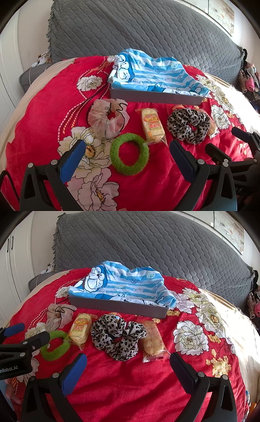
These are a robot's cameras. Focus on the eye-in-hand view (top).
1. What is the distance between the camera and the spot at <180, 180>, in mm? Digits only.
128
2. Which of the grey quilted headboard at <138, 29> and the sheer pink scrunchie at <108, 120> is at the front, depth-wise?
sheer pink scrunchie
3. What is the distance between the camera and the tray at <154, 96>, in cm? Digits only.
26.5
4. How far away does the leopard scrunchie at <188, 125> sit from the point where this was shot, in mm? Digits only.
182
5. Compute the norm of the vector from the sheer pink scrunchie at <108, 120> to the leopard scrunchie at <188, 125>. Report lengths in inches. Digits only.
6.6
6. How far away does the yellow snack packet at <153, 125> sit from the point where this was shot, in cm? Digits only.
19.5
